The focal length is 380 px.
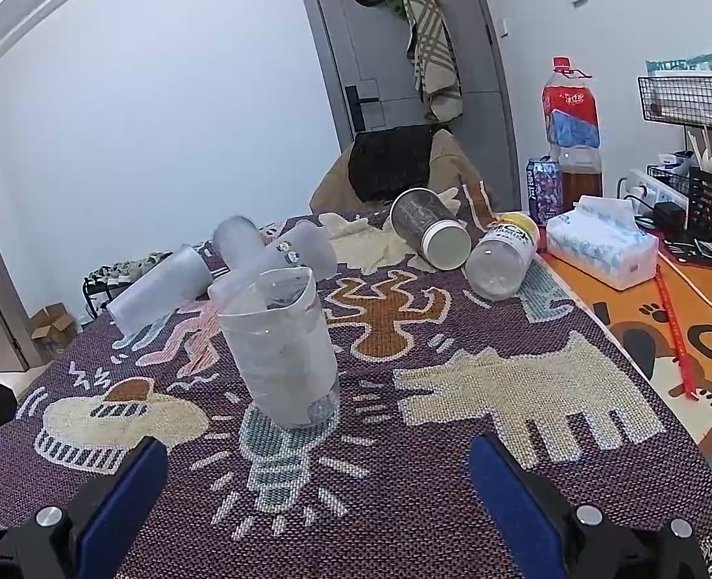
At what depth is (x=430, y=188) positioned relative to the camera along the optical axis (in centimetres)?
104.0

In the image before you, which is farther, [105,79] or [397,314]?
[105,79]

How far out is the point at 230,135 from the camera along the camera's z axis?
1.782 metres

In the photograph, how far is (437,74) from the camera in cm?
150.9

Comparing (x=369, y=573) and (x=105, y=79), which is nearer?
(x=369, y=573)

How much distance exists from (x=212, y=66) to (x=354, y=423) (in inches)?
77.94

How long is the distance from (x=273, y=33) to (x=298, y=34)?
12.7cm

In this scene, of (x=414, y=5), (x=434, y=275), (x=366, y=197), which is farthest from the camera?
(x=414, y=5)

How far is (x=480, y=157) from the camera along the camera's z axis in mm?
1813

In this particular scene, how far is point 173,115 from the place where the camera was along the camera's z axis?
5.637ft

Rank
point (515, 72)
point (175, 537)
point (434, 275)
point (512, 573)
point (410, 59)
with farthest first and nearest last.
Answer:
1. point (410, 59)
2. point (515, 72)
3. point (434, 275)
4. point (175, 537)
5. point (512, 573)

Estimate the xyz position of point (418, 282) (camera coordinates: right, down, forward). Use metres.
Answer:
(0.077, -0.009, 0.463)

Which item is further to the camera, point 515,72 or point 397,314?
point 515,72

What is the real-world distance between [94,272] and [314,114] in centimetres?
159.4

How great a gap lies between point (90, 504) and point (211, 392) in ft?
0.897

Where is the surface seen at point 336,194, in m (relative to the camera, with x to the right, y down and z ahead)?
(-0.059, -0.313, 1.228)

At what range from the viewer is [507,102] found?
1.680m

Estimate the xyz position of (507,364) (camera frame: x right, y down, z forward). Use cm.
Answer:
(12.4, 5.8, 28.9)

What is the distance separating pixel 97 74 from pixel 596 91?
2385mm

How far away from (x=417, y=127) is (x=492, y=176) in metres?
0.931

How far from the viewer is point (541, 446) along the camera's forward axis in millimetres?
210

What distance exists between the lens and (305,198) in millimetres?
1925

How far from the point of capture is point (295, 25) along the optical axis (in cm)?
154.4
